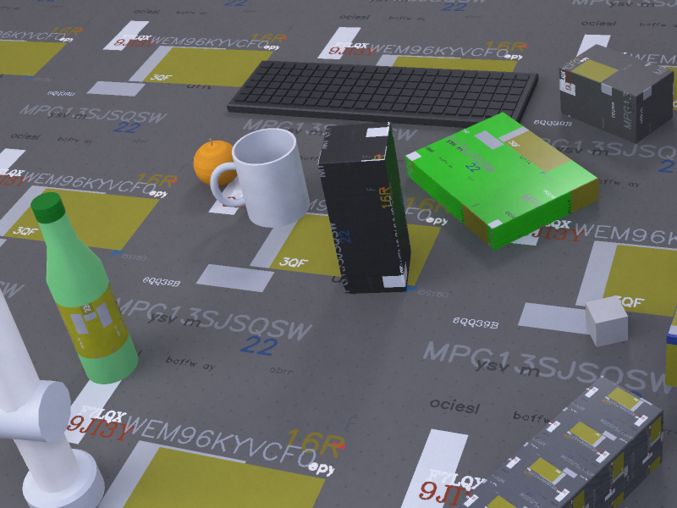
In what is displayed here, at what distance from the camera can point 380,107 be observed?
5.044ft

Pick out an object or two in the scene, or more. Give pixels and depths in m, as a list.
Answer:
- keyboard [383,93]: 1.566 m
- box [502,179]: 1.334 m

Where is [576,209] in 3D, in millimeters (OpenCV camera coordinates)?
(285, -53, 1316)

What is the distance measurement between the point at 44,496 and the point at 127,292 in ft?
1.106

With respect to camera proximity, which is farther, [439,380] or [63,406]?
[439,380]

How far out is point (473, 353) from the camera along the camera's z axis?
1.161m

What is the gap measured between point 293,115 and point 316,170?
0.488ft

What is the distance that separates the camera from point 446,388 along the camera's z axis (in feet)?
3.702

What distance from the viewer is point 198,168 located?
1453mm

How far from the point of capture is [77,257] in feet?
3.689

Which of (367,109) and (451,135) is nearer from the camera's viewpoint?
(451,135)

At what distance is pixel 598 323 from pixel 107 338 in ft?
1.691

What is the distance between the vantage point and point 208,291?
1312 mm

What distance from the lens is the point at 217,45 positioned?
180.2cm

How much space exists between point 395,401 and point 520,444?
140mm

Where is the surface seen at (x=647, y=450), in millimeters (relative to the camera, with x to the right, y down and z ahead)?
(275, 174, 979)

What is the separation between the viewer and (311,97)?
5.220ft

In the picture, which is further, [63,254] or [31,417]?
[63,254]
